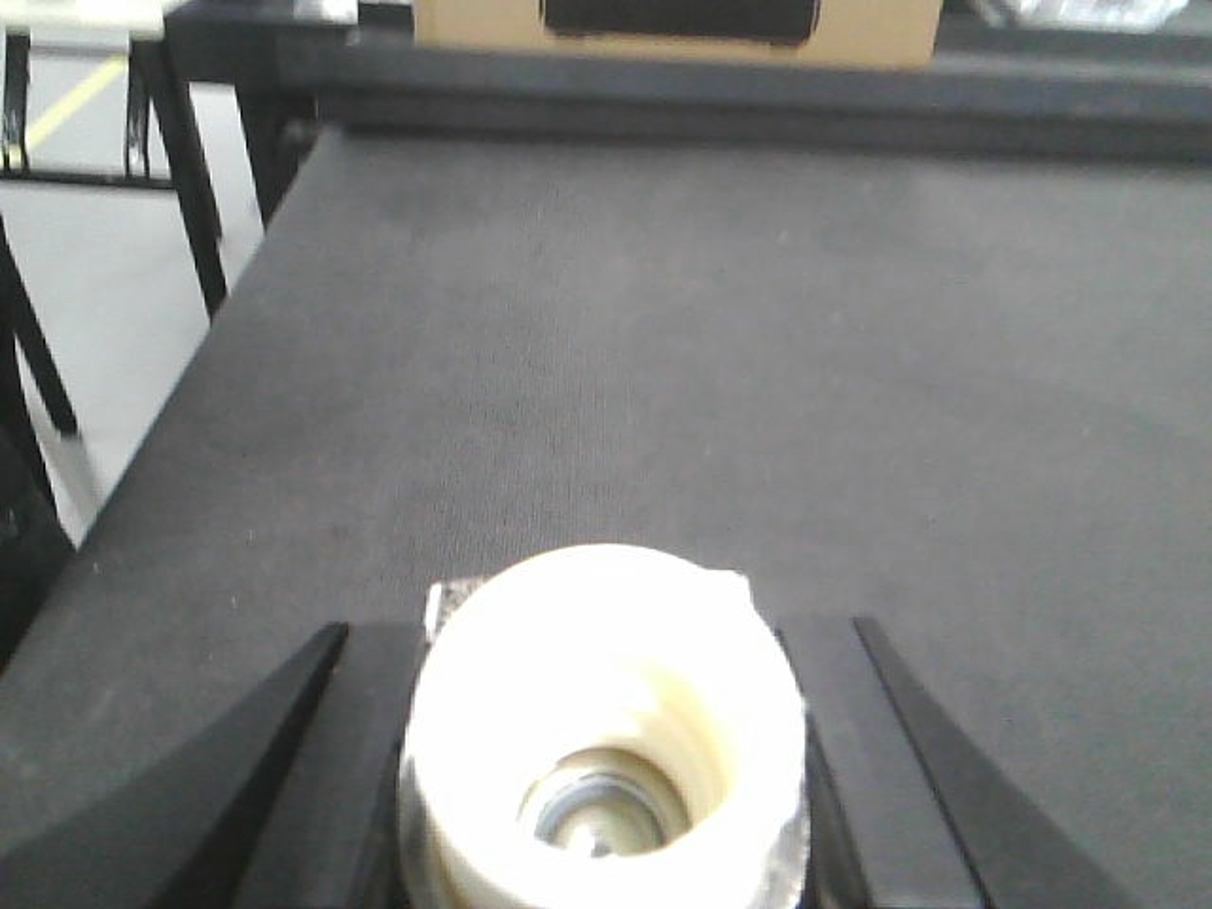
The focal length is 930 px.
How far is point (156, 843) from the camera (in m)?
0.07
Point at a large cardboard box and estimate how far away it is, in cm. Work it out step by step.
Pixel: (802, 33)
Opposite edges: (417, 34), (934, 34)
Apparent size = 934 - 417 = 517 px
True size ≈ 45.5 cm
Depth = focal length × true size / apparent size = 930 × 45.5 / 517 = 81.8 cm
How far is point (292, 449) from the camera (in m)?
0.54
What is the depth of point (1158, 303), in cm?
67.3
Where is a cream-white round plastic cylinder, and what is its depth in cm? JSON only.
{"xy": [641, 652], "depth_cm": 11.1}
